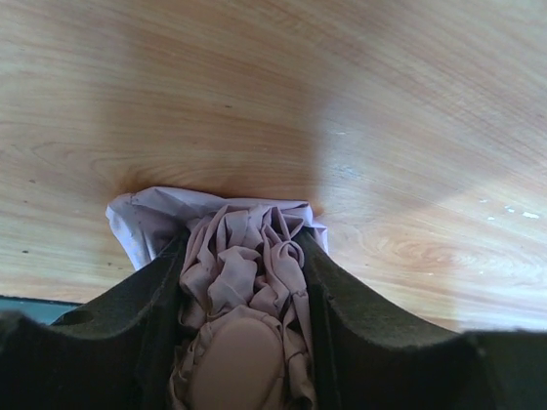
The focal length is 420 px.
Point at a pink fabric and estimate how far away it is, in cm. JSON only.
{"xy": [242, 277], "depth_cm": 9.6}
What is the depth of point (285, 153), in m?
0.106
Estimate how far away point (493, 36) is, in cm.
7.3
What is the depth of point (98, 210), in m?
0.136
